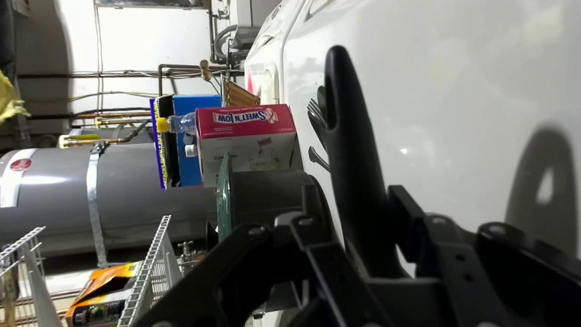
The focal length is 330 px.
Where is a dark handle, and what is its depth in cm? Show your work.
Pixel: (354, 159)
Endpoints: (330, 169), (378, 159)
Size in pixels = √((378 − 330)² + (169 − 159)²) = 49 px
True size ≈ 2.1 cm
Distance = focal length × true size ÷ size in pixels = 330 × 2.1 ÷ 49 = 14.1 cm
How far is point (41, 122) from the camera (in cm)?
213.6
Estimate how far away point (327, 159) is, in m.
0.387
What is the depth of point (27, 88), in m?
2.117
